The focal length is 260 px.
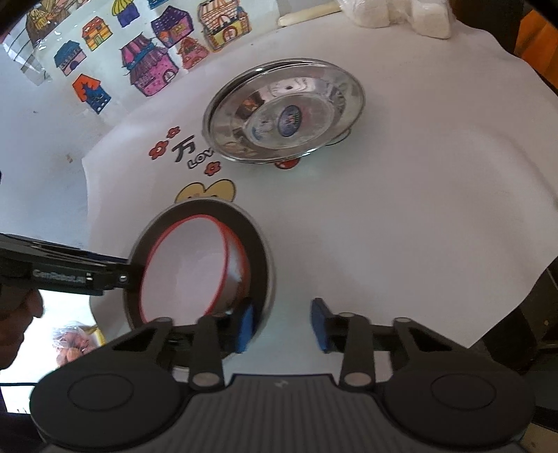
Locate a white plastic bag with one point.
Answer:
(401,14)

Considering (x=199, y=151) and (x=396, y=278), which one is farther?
(x=199, y=151)

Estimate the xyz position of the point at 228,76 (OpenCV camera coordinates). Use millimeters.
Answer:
(-78, -243, 319)

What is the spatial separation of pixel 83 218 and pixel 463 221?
66.1 centimetres

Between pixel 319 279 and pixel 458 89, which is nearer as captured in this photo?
pixel 319 279

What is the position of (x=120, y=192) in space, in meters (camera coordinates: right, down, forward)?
(-0.218, -0.066, 0.297)

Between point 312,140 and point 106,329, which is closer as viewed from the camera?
point 312,140

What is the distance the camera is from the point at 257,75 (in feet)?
0.870

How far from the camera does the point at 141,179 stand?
292 mm

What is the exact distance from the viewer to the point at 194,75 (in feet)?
1.113

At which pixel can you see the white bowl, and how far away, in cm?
[185, 263], 14.3 cm

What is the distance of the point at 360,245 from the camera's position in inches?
7.84

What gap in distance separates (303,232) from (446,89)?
259mm

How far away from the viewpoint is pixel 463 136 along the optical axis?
20.5 cm

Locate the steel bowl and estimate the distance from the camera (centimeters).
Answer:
[260,243], 16.3 centimeters

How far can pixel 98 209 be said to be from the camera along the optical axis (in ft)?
0.990

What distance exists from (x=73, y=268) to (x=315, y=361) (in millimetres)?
178

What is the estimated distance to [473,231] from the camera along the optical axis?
0.176 metres

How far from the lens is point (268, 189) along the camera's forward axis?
0.779 feet

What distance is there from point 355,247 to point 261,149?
124mm
